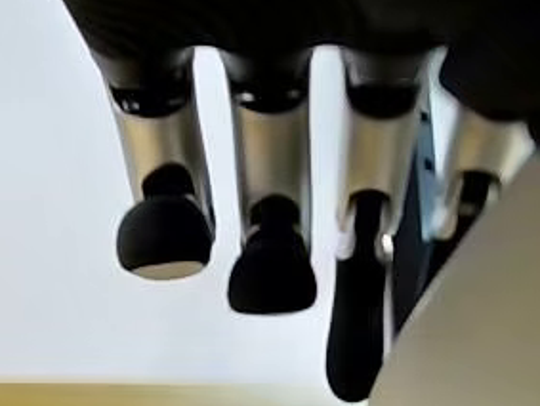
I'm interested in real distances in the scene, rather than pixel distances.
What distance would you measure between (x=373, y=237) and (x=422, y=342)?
3.55 inches

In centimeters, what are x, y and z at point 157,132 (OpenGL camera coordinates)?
(-2.2, 1.3, -13.0)

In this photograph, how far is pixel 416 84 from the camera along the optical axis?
10.3cm

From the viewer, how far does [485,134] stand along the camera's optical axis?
0.109 metres

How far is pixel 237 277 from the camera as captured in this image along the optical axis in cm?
14.6

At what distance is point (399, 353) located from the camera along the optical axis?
7.6cm

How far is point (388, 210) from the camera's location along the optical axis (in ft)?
0.476

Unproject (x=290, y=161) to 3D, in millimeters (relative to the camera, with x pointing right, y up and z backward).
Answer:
(6, 10, -150)

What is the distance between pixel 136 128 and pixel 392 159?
0.053 m

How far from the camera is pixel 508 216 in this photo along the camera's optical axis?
66mm

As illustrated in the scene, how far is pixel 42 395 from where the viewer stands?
0.600 feet

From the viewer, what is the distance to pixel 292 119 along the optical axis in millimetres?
140

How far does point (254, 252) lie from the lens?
0.147 meters

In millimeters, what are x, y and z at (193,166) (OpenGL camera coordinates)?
(-16, 7, -144)
